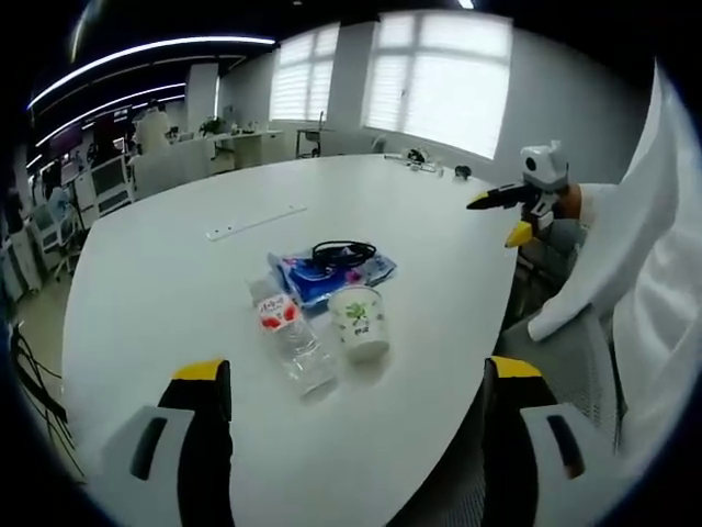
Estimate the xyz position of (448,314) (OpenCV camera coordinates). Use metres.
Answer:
(0.155, 0.090, 0.370)

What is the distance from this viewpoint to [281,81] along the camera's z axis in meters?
3.230

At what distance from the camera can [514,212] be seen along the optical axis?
104.1cm

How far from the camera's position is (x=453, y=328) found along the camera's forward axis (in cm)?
34.4

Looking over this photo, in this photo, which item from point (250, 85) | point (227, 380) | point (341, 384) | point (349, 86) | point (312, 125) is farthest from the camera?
point (250, 85)

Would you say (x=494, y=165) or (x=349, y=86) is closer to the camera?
(x=494, y=165)

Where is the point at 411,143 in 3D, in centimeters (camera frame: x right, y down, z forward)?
(62.1, -135.8, 236.2)

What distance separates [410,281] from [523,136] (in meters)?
2.258

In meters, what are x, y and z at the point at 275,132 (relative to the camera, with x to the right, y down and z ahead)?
(-1.227, -1.941, 2.932)

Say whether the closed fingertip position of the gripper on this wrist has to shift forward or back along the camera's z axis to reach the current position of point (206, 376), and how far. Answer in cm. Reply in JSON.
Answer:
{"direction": "back", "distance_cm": 5.0}

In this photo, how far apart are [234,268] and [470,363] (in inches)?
17.10

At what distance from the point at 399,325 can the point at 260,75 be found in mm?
5590

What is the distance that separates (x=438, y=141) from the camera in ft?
7.207

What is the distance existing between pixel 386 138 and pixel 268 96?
3.023 meters

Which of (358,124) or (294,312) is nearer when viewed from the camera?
(294,312)

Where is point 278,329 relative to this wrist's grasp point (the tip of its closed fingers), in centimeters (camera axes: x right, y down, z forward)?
(-8.8, 2.7, 12.1)

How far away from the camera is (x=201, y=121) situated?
393.0 cm

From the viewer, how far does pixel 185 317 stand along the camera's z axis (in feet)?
0.924

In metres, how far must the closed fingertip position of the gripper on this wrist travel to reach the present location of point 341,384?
0.160

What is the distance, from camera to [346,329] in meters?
0.268

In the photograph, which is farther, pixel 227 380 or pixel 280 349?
pixel 280 349

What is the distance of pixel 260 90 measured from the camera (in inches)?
142.47

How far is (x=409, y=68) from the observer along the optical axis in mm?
1961

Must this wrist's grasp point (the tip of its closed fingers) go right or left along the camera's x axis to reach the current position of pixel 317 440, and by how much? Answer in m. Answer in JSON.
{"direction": "left", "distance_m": 0.040}

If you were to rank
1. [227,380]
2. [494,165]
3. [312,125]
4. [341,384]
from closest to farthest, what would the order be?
[227,380] → [341,384] → [494,165] → [312,125]

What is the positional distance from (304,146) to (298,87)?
1.272m

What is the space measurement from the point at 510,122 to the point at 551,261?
1376 mm
